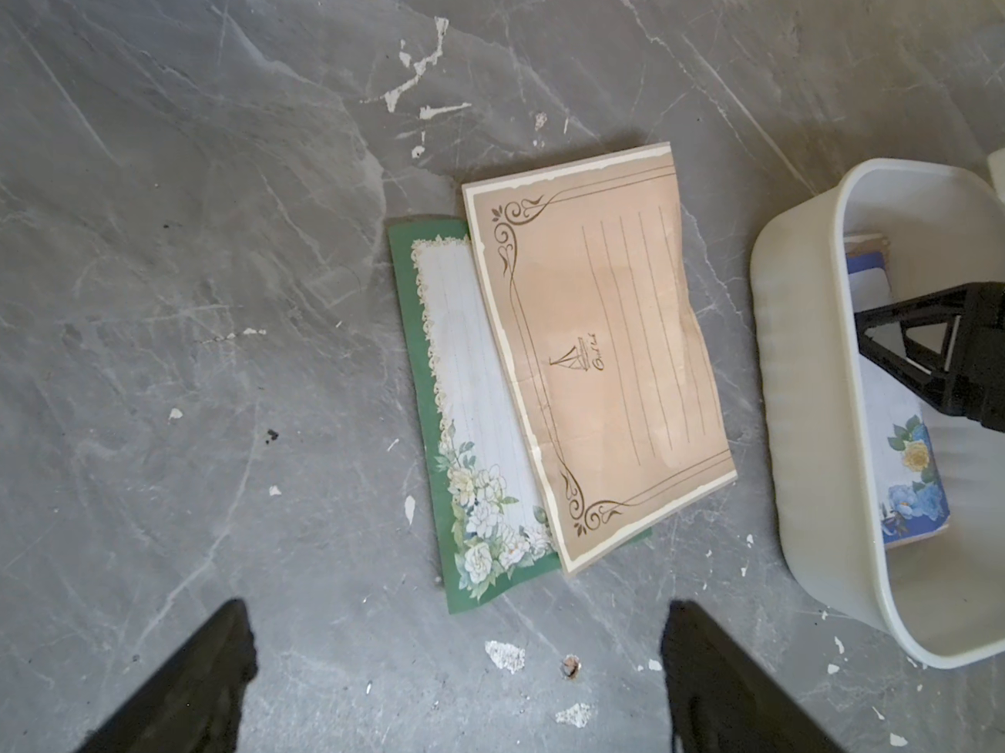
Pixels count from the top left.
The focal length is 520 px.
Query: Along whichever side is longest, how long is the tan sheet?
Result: 18.3 centimeters
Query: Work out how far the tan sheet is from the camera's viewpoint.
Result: 27.1 centimeters
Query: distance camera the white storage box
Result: 30.3 centimeters
